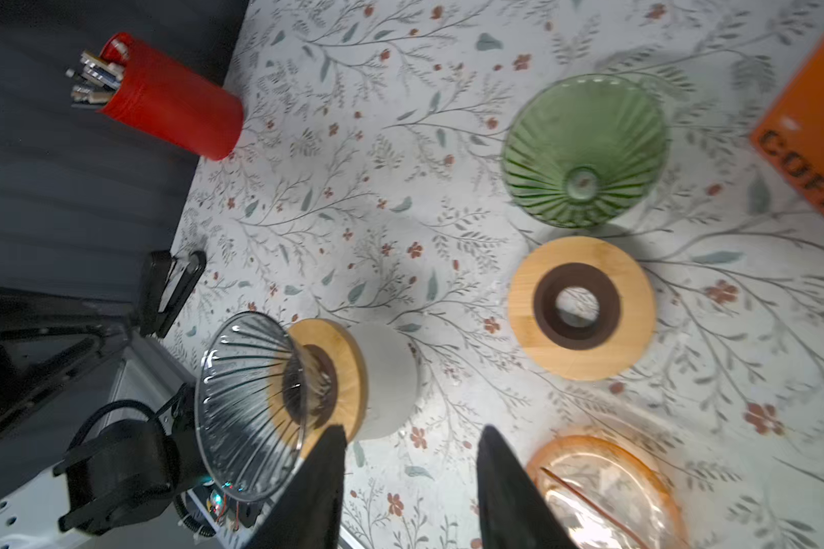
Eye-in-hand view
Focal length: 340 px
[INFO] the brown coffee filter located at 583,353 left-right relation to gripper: right
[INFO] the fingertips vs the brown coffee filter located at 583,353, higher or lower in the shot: lower
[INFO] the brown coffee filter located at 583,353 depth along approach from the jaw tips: 13 cm
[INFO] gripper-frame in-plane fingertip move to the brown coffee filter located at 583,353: 13 cm to the right, 9 cm down
